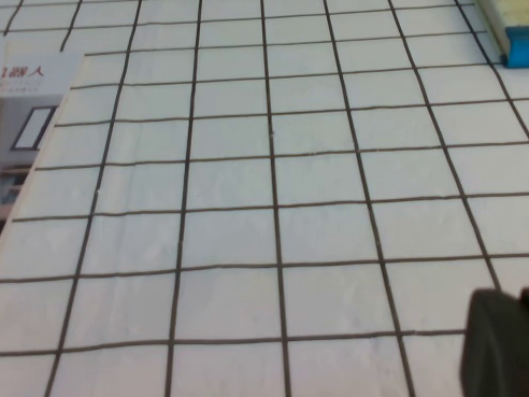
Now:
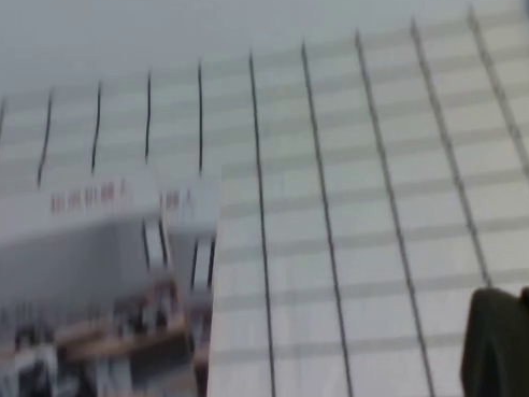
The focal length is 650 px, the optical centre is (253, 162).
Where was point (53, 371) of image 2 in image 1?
out of view
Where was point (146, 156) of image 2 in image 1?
[5, 35]
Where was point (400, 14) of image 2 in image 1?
out of view
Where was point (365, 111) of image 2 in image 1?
[252, 16]
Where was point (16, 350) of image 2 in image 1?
out of view
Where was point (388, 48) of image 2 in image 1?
out of view
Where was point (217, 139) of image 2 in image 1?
[88, 24]
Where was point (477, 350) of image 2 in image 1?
on the gripper
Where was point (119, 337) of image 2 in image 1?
out of view
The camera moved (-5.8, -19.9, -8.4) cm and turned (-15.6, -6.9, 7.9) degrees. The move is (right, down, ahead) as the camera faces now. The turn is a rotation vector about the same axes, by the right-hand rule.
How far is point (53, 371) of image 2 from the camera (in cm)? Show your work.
Match in image 1: out of view, so can't triangulate
Depth by eye: about 45.4 cm
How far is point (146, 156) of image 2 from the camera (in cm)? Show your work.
Match in image 1: (5, 35)
Lens distortion: small
With the camera's turn undone = (5, 35) rotated by (15.6, 6.9, -7.9) degrees = (46, -121)
Shift in y = -121 - 156 = -277 px
Pixels from centre = -121 - 162 = -283 px
Depth = (focal length * move down - pixels from centre * move ahead) / shift = (650 * (-19.9) - (-283) * (-8.4)) / (-277) = (-12935 - 2377.2) / (-277) = -15312.2 / (-277) = 55.3 cm
